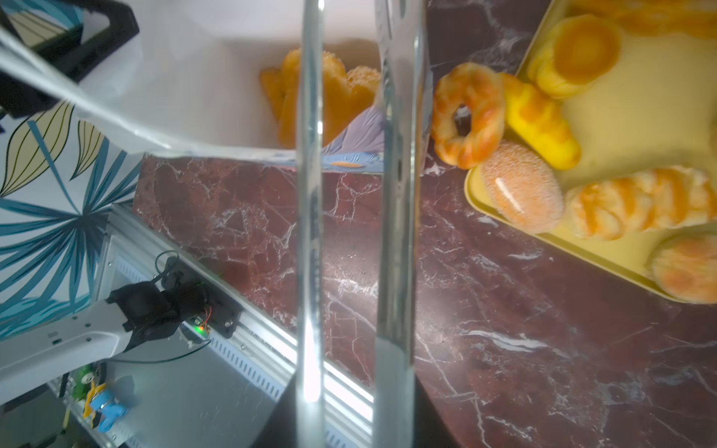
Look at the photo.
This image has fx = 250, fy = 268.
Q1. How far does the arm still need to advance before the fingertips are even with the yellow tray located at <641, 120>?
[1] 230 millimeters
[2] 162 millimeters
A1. 1

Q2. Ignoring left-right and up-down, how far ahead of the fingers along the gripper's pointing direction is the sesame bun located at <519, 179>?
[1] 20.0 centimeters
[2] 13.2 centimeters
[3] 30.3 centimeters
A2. 1

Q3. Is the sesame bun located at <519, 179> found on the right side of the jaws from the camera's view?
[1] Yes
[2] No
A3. 1

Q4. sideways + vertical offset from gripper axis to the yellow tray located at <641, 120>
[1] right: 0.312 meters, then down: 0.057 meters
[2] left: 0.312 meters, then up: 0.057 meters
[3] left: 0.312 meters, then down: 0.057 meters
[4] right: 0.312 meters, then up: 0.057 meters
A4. 4

